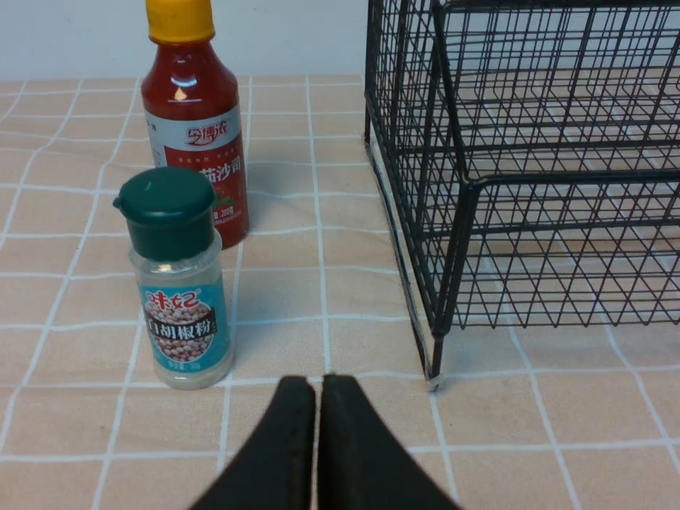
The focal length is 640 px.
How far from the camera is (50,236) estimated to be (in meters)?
0.379

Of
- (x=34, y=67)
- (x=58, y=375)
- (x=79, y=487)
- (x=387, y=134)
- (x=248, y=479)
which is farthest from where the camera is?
(x=34, y=67)

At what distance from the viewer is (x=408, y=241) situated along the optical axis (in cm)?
35.1

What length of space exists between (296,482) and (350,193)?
0.358 meters

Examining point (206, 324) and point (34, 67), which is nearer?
point (206, 324)

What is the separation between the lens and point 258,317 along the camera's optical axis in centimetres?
33.2

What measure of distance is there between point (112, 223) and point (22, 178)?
3.51 inches

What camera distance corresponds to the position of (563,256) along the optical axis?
38.3cm

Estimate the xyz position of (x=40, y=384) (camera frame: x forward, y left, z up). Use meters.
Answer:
(0.291, 0.140, -0.060)

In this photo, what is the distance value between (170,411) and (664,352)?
0.240 metres

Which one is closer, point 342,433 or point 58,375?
point 342,433

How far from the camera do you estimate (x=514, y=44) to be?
574mm

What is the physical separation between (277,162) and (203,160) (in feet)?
0.417

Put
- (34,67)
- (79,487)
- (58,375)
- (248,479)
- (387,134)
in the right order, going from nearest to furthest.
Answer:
(248,479) → (79,487) → (58,375) → (387,134) → (34,67)

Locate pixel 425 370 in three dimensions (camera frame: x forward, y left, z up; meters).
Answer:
(0.302, -0.040, -0.054)

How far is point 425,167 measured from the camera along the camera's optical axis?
28.9 cm

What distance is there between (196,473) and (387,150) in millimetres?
232

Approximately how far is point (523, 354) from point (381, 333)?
7.0cm

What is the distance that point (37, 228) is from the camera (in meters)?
0.385

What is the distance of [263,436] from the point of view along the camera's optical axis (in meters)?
0.090

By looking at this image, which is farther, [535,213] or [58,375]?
[535,213]

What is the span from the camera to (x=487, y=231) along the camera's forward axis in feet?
1.013

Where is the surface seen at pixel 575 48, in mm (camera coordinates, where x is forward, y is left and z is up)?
(575, -205, 180)
